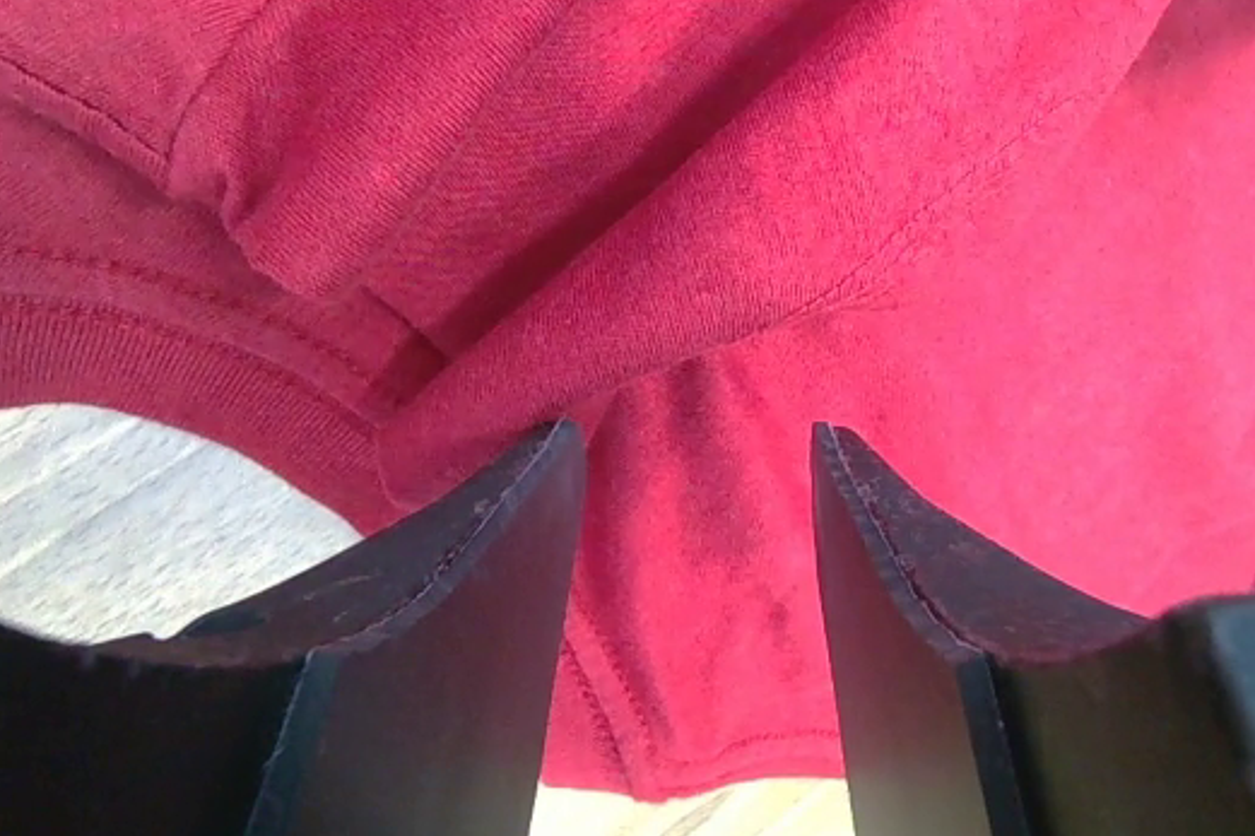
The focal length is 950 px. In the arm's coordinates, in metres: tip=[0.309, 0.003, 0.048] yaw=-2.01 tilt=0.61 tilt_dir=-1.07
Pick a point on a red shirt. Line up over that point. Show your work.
Red shirt: at (427, 102)
Going straight down, the gripper lands at: (636, 363)
Offset right in the picture ≈ -0.033 m
Offset up in the picture ≈ 0.053 m
Picture right, in the arm's axes = (cos(yaw), sin(yaw)) = (cos(-2.01), sin(-2.01)) = (-0.425, -0.905)
Picture up, in the arm's axes = (-sin(yaw), cos(yaw)) = (0.905, -0.425)
Move = offset right × picture right + offset up × picture up = -0.033 × (-0.425, -0.905) + 0.053 × (0.905, -0.425) = (0.062, 0.007) m
Target = tip + move = (0.309, 0.003) + (0.062, 0.007) = (0.371, 0.010) m
Length of the move = √(0.062² + 0.007²) = 0.062 m
Already lined up (within 0.02 m)? 0.062 ≥ 0.02, so no
